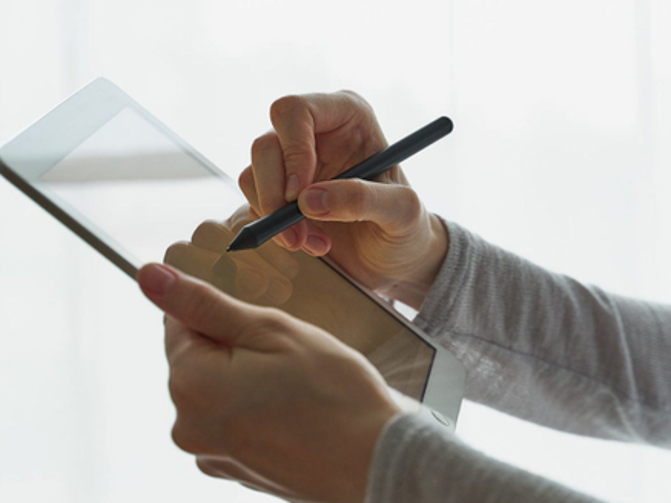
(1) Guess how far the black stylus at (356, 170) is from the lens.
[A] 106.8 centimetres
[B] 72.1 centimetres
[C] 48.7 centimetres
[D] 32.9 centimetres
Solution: C
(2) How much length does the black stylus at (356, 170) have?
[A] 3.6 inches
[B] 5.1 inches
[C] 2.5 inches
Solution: B
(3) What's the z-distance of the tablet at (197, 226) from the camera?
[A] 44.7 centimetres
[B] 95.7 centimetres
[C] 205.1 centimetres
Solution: A
